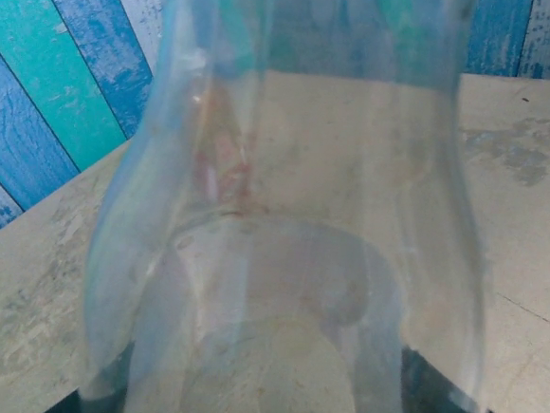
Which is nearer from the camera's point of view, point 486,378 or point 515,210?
point 486,378

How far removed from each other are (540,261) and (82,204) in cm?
50.5

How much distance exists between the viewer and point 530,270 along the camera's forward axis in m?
0.296

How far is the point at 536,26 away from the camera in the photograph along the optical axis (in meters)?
0.506

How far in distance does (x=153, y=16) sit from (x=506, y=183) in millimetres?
563

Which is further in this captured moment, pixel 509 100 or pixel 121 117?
pixel 121 117

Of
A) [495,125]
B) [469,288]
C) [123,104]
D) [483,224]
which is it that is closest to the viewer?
[469,288]

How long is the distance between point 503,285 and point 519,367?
0.065 m

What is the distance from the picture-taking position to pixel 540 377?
0.790ft

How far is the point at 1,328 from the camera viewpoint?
1.158 feet

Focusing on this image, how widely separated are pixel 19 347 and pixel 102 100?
374mm

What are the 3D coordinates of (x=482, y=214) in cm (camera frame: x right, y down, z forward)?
(19.2, 0.7, 34.7)

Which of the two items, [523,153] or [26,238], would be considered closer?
[523,153]

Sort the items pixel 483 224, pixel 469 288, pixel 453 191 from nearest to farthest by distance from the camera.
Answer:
pixel 469 288
pixel 483 224
pixel 453 191

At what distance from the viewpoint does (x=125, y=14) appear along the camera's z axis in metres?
0.555

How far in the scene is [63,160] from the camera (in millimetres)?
539

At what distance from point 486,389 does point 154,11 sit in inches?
25.62

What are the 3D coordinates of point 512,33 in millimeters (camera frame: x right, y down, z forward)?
(339, -247, 527)

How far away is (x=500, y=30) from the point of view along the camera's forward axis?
0.534 metres

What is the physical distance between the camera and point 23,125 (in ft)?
1.591

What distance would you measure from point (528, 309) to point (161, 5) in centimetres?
64.1

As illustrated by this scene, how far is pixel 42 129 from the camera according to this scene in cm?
50.5

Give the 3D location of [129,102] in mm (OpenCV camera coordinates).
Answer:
(-240, -172, 599)
